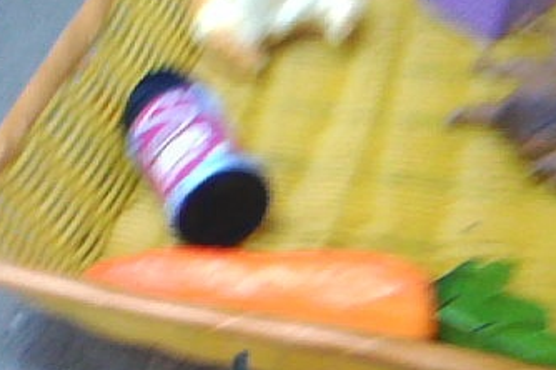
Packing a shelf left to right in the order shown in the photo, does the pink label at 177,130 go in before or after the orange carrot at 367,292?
before

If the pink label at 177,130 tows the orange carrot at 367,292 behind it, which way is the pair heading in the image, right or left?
left

